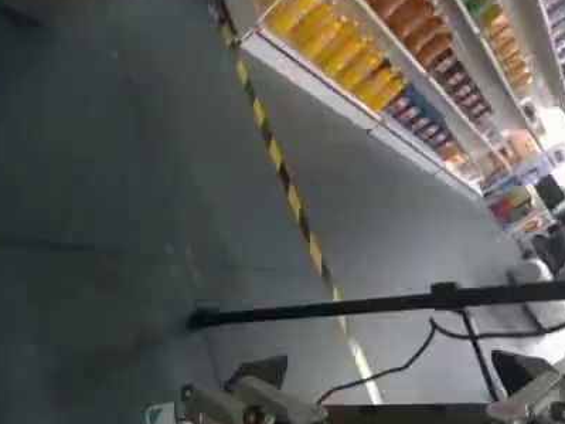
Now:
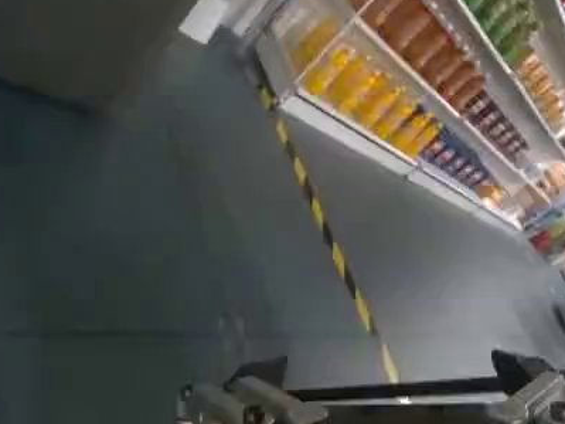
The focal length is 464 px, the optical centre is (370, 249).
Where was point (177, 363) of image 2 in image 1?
[122, 282]
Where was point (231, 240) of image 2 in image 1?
[183, 171]
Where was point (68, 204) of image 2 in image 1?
[6, 115]
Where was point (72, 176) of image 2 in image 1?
[11, 87]
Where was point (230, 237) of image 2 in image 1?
[181, 168]
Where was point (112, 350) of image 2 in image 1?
[53, 263]
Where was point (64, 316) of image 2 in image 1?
[1, 225]
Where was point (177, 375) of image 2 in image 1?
[122, 293]
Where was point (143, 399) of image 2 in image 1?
[85, 312]
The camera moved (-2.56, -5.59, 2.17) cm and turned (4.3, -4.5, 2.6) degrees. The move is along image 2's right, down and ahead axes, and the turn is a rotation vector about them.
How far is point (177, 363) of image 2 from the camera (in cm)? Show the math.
In image 1: (122, 282)
Lens distortion: small
With the camera's turn undone = (122, 282) rotated by (-4.3, 4.5, -2.6) degrees = (168, 325)
Disparity in y = 325 − 363 = -38 px
Pixels from centre = 325 − 249 = 76 px
Depth = (focal length × move down − pixels from centre × move ahead) / disparity = (464 × (-5.59) − 76 × 2.17) / (-38) = (-2593.76 − 164.92) / (-38) = -2758.68 / (-38) = 72.6 cm
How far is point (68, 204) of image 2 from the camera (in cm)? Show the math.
In image 1: (6, 115)
Lens distortion: too large to triangulate
Depth ≈ 74.2 cm
